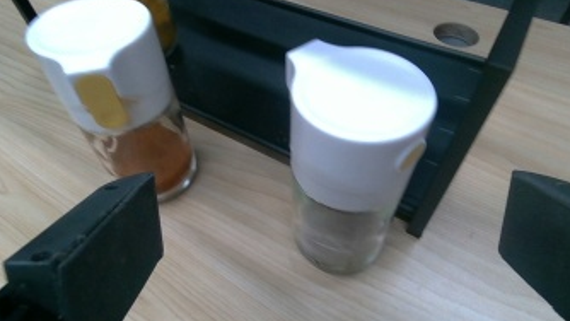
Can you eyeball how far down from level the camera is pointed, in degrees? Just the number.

51

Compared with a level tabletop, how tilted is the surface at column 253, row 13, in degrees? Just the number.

1

